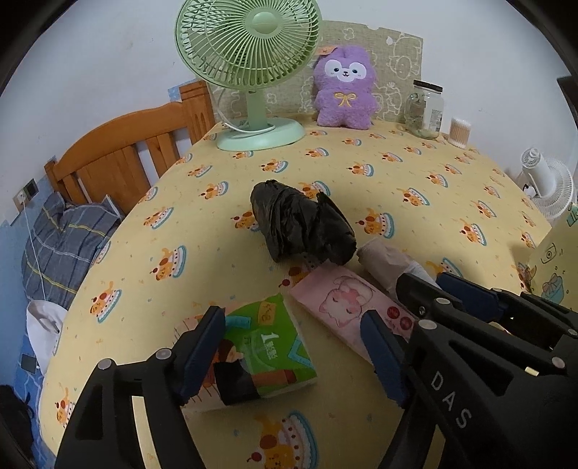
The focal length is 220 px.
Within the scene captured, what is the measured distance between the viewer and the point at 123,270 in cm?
17.0

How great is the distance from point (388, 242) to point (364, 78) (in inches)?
16.01

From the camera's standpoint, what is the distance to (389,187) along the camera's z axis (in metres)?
0.239

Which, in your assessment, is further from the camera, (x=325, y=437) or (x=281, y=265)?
(x=281, y=265)

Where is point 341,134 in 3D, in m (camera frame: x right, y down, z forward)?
(0.099, -0.232, 0.386)

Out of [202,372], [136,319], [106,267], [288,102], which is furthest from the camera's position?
[288,102]

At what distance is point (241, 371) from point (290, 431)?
44 millimetres

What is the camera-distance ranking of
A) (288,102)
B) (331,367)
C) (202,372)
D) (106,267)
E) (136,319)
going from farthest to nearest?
1. (288,102)
2. (106,267)
3. (136,319)
4. (331,367)
5. (202,372)

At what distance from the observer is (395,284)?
13.3 centimetres

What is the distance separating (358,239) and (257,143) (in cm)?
26.0

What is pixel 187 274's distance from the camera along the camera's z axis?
16.5 cm

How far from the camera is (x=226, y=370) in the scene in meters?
0.091

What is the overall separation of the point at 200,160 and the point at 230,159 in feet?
0.200

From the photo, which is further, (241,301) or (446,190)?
(446,190)

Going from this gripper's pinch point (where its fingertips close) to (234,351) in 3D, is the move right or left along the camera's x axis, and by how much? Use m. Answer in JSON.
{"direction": "left", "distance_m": 0.027}

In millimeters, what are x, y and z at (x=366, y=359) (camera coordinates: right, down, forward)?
(43, 62, 112)

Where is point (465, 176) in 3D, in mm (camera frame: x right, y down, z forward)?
(290, -127, 272)

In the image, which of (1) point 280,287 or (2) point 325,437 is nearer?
(2) point 325,437

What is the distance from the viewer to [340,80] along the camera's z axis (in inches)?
13.93

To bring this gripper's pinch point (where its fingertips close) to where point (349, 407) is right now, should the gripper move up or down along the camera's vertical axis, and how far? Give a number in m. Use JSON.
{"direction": "down", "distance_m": 0.048}

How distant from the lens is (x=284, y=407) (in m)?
0.098

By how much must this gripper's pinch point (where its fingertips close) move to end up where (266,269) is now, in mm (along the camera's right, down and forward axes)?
(-18, -22, 35)

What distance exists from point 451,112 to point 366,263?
639 millimetres

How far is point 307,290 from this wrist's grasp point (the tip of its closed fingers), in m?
0.019

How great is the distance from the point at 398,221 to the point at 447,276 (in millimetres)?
87

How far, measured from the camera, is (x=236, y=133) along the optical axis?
358 millimetres

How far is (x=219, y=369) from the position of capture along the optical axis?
9.1 centimetres
